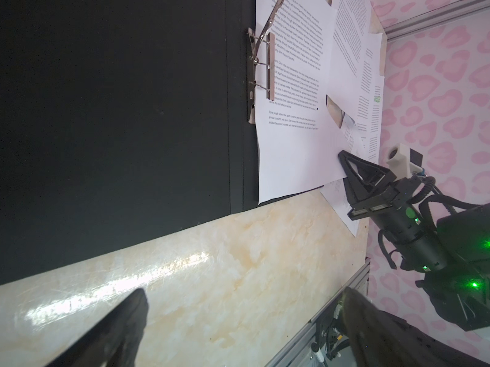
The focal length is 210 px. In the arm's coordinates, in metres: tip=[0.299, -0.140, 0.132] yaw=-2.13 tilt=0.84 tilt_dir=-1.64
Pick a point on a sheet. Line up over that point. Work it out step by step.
Sheet: at (301, 140)
Spot straight below the gripper: (143, 234)
Error right in the image ≈ 0.253 m
Error up in the image ≈ 0.090 m
Image right, in the arm's axes = (cos(yaw), sin(yaw)) = (cos(-2.13), sin(-2.13)) = (-0.531, -0.848)
Image up, in the arm's axes = (-sin(yaw), cos(yaw)) = (0.848, -0.531)
Move = error right × image right + error up × image up = 0.253 × (-0.531, -0.848) + 0.090 × (0.848, -0.531) = (-0.058, -0.262) m
Target = tip + move = (0.299, -0.140) + (-0.058, -0.262) = (0.241, -0.402) m
Length of the move = √((-0.058)² + (-0.262)²) = 0.268 m
Already lined up (within 0.02 m)? 0.268 ≥ 0.02, so no
